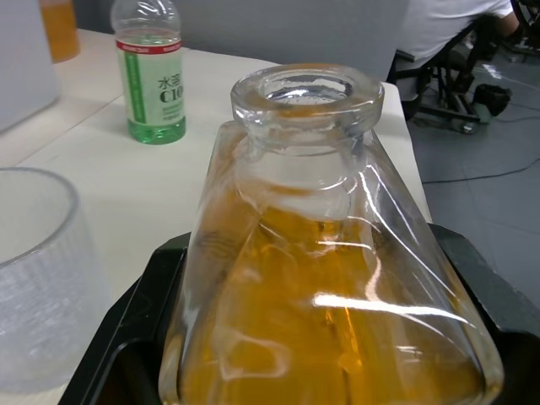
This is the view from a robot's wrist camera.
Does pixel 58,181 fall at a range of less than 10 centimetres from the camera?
no

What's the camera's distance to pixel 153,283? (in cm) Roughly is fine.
approximately 6 centimetres

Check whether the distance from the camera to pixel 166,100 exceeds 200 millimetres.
yes

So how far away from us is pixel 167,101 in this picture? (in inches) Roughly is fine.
approximately 13 inches

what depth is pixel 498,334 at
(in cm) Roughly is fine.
approximately 5 centimetres

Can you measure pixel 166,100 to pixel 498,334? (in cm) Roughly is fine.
approximately 34 centimetres

